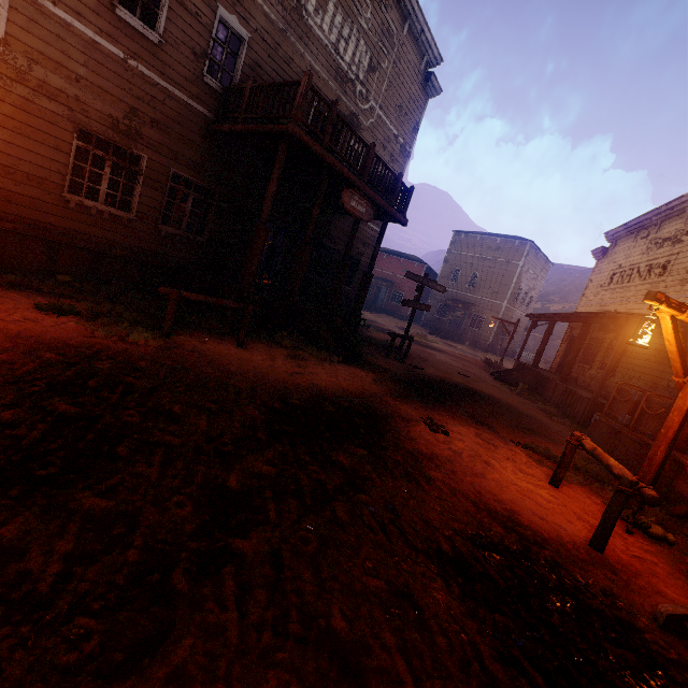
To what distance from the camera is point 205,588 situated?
201 cm

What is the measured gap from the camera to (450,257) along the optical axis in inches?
1468

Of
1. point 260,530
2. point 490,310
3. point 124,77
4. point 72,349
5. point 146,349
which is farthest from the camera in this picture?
point 490,310

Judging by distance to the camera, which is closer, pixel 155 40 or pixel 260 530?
pixel 260 530

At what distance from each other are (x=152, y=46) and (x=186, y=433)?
8.93 m

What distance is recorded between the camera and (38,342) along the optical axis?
14.6 ft

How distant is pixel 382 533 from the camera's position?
2967 mm

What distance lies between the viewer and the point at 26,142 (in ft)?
21.7

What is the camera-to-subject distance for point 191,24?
8023 mm

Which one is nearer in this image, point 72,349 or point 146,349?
point 72,349

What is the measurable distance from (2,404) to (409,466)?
423cm

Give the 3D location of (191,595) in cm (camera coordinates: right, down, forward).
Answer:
(-86, 143, 196)

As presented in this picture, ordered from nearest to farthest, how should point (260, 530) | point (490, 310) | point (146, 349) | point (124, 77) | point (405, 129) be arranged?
point (260, 530) → point (146, 349) → point (124, 77) → point (405, 129) → point (490, 310)

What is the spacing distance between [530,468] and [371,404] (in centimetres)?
287

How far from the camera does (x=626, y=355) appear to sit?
1316cm

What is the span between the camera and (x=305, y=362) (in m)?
7.82

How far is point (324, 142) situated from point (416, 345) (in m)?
13.3

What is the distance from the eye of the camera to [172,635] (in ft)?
5.68

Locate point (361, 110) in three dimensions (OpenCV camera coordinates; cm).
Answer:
(68, -898, 1322)

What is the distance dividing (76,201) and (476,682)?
32.6 ft

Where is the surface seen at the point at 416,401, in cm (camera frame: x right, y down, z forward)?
(161, 128, 765)

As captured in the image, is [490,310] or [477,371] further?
[490,310]

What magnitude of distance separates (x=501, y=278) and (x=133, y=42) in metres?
32.7
